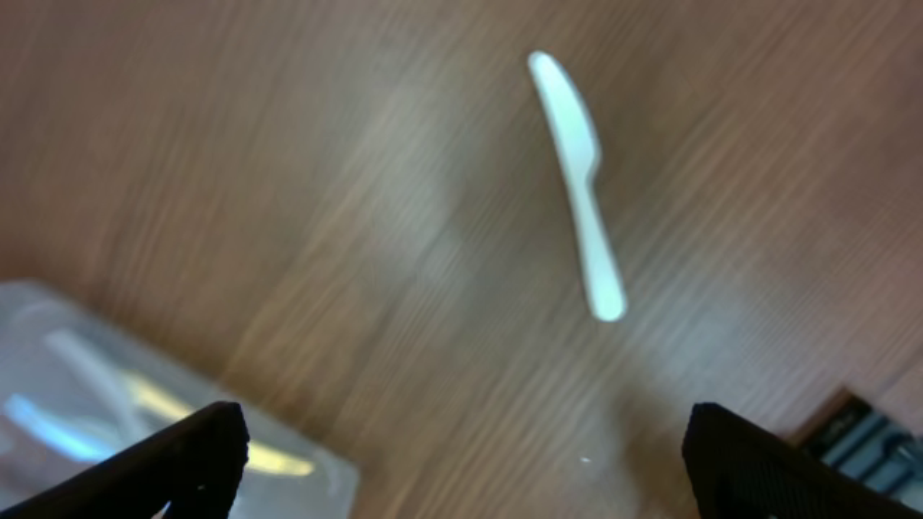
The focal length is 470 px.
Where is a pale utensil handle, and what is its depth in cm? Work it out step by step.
Location: (600, 271)
Opposite edges: (583, 184), (610, 320)
Span in the image = √((610 - 583)² + (320 - 184)²) = 139 px
Real span ≈ 9.4 cm
Distance = focal length · real span / span in the image = 470 · 9.4 / 139 = 31.8 cm
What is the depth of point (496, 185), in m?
0.304
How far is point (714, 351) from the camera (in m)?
0.317
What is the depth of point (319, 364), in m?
0.342
